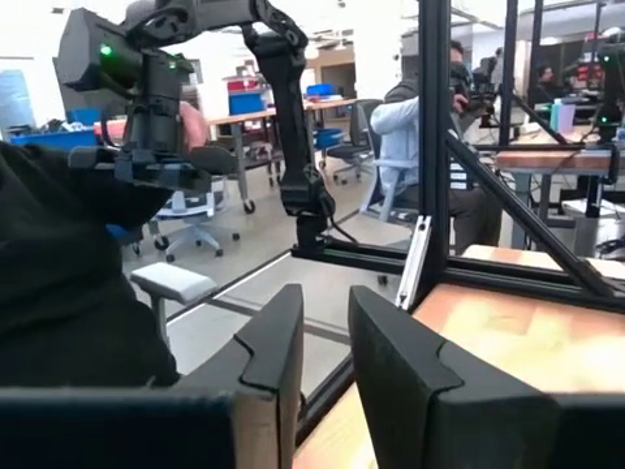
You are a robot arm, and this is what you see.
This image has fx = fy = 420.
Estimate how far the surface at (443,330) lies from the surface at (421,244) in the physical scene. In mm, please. 143 millimeters
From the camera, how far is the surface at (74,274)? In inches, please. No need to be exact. 21 inches
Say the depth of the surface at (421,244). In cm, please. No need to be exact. 65 centimeters
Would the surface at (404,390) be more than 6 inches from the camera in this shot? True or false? false
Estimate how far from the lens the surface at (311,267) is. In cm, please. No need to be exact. 293 centimeters
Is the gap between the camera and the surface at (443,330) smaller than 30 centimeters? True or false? false
